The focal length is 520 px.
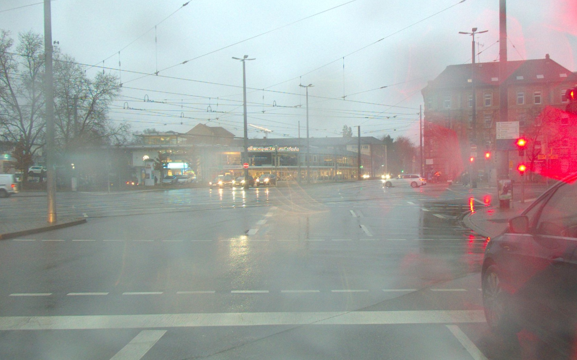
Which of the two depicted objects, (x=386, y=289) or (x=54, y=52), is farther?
(x=54, y=52)

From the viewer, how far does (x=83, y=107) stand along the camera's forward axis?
71014mm

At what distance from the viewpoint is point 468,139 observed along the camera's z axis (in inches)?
1915

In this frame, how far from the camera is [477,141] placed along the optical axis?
48.4 metres

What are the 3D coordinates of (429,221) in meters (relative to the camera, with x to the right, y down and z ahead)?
(13.62, 3.77, 49.89)

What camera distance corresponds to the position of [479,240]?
158 feet

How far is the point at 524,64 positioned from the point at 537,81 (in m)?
0.39

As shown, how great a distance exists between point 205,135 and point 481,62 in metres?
48.0

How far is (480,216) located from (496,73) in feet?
134

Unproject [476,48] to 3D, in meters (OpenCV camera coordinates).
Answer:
(3.80, -2.53, 10.43)

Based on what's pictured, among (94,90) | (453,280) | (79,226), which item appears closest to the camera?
(453,280)

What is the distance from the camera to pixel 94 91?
259ft

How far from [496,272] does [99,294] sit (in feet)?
15.9

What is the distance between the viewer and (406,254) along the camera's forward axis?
34.5ft

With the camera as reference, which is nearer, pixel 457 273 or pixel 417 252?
pixel 457 273

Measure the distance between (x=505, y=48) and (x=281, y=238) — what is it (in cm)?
651

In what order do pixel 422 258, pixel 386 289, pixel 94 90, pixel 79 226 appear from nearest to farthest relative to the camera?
pixel 386 289, pixel 422 258, pixel 79 226, pixel 94 90

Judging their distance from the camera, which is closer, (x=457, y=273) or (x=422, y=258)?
(x=457, y=273)

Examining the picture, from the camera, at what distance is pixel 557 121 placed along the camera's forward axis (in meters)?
9.86

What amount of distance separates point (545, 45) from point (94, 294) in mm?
8916

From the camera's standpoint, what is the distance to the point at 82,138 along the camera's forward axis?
244 feet

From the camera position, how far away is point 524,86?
33.0ft

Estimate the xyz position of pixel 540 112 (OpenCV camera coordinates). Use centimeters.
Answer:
(490, -125, 1002)
